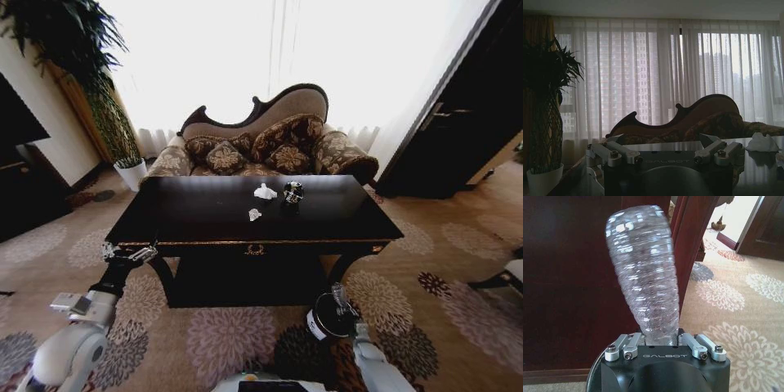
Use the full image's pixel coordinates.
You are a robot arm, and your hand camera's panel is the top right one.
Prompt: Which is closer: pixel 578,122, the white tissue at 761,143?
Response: white tissue at 761,143

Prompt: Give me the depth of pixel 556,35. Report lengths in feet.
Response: 7.8

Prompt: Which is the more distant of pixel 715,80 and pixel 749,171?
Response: pixel 715,80

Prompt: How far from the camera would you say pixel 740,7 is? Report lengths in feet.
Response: 7.1

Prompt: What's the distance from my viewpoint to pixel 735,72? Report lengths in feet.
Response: 8.9

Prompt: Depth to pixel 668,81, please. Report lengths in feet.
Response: 8.5

